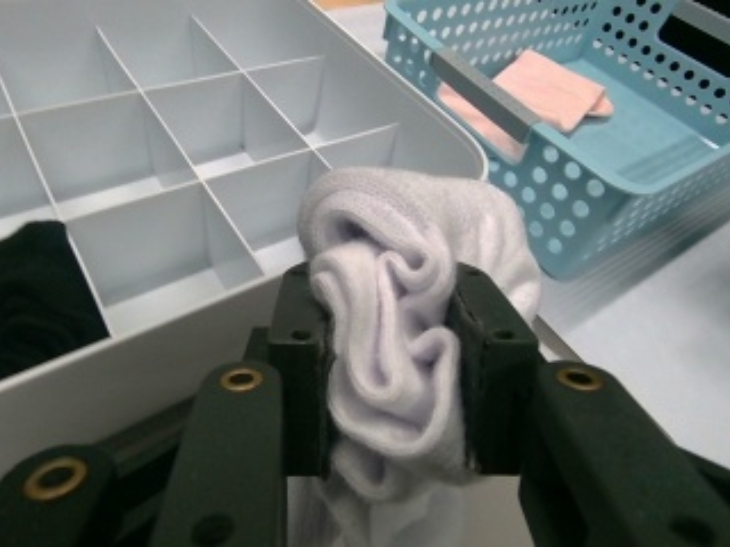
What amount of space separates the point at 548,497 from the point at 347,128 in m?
0.287

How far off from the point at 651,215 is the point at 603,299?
63 millimetres

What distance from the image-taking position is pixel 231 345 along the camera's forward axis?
0.194 m

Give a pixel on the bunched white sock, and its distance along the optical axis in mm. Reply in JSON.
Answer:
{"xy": [395, 308], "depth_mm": 87}

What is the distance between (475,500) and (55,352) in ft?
0.581

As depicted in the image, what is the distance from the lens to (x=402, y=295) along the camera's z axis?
0.295 feet

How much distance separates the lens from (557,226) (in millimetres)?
293

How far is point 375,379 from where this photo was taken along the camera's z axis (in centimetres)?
8.3

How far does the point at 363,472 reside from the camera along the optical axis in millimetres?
84

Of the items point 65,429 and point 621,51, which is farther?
point 621,51

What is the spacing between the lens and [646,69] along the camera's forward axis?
0.479m

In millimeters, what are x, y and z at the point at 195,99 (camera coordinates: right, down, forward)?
(-99, -101, 281)

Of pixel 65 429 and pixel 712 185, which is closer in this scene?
pixel 65 429

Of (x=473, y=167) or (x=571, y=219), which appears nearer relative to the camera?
(x=473, y=167)

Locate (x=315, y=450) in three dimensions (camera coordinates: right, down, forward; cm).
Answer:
(-0.8, 2.8, 7.8)

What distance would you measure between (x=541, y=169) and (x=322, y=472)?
246 mm

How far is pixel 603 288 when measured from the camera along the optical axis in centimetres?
31.7

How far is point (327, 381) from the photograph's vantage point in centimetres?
8.5
